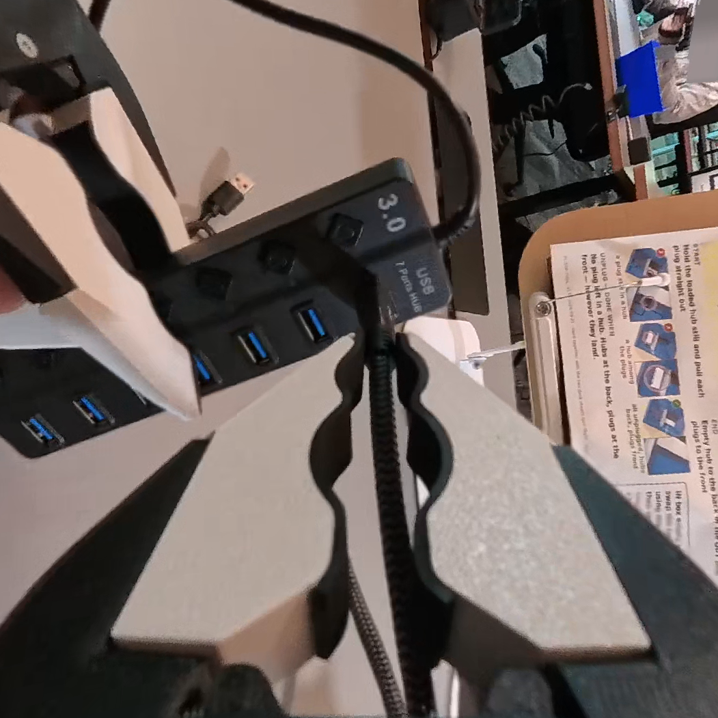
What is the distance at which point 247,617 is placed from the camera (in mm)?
65

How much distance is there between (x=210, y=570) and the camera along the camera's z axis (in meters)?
0.072

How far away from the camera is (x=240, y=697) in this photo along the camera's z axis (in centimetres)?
5.7

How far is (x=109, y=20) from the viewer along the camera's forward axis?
312 mm

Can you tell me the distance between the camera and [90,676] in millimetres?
60

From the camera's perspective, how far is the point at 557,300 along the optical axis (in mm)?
414

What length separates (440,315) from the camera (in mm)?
583

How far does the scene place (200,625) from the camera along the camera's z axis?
0.065 m

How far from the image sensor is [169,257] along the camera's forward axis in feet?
0.611
